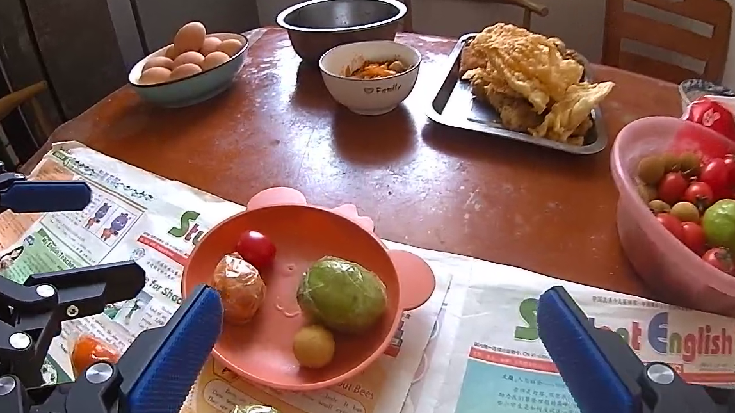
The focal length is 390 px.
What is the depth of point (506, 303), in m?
0.249
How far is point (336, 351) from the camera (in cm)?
22.5
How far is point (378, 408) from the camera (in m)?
0.202
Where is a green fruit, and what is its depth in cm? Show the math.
Position in the image: (342, 296)
Edges: (302, 276), (381, 315)
Size in pixels = √((381 - 302)² + (315 - 276)²) = 88 px
Actual size ≈ 5.3 cm
Depth = focal length × actual size / size in pixels = 390 × 5.3 / 88 = 23.5 cm
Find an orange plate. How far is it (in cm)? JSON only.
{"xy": [303, 232], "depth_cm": 29.5}
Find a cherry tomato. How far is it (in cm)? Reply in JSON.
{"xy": [257, 250], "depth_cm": 26.8}
